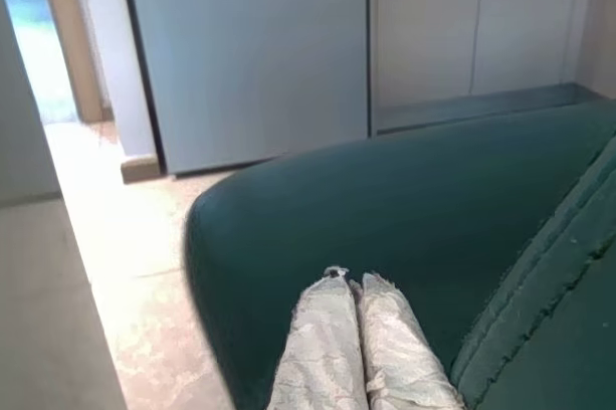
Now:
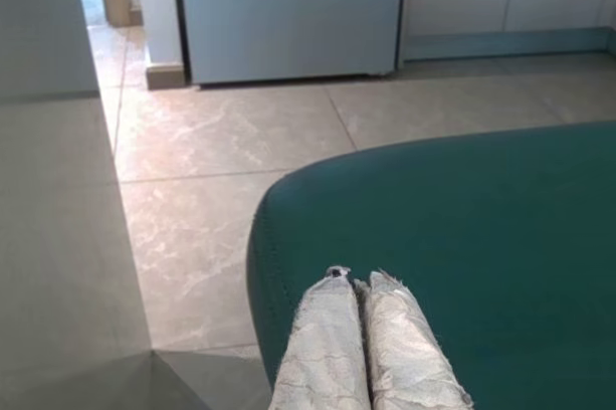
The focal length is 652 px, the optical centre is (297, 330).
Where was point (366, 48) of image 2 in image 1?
[338, 124]
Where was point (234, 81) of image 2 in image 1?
[210, 168]
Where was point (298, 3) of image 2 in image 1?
[267, 88]
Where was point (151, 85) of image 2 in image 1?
[126, 179]
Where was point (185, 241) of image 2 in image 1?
[171, 340]
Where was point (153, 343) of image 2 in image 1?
out of view
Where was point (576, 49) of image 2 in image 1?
[545, 104]
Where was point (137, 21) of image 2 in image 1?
[108, 116]
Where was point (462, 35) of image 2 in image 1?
[431, 101]
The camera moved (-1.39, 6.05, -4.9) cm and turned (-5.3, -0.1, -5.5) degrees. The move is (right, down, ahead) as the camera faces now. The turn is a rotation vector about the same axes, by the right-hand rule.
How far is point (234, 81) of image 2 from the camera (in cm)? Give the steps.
In image 1: (210, 168)
Lens distortion: small
Corrected for the turn = (210, 168) rotated by (5.3, 0.1, 5.5) degrees = (228, 95)
Parallax in y = 95 - 81 = 14 px
Pixels from centre = 95 - 330 = -235 px
Depth = (focal length * move down - pixels from centre * move ahead) / parallax = (652 * 6.05 - (-235) * (-4.9)) / 14 = (3944.6 - 1151.5) / 14 = 2793.1 / 14 = 199.5 cm
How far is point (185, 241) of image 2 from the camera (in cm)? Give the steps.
In image 1: (171, 340)
Lens distortion: small
Corrected for the turn = (171, 340) rotated by (5.3, 0.1, 5.5) degrees = (174, 268)
Parallax in y = 268 - 241 = 27 px
Pixels from centre = 268 - 330 = -62 px
Depth = (focal length * move down - pixels from centre * move ahead) / parallax = (652 * 6.05 - (-62) * (-4.9)) / 27 = (3944.6 - 303.8) / 27 = 3640.8 / 27 = 134.8 cm
